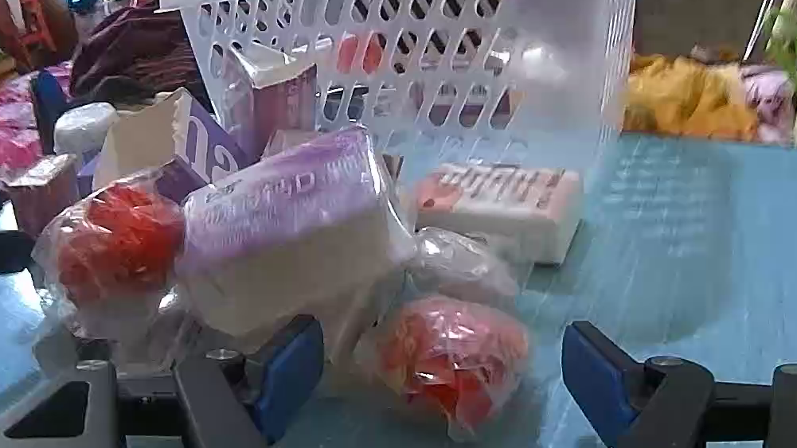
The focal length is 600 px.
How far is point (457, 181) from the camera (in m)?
0.261
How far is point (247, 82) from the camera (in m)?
0.231
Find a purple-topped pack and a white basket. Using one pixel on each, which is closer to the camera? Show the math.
Purple-topped pack: pixel (325, 181), depth ≈ 15.1 cm
White basket: pixel (493, 48), depth ≈ 25.4 cm
Compare the depths: 15.1 < 25.4
Closer: purple-topped pack
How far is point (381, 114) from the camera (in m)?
0.296
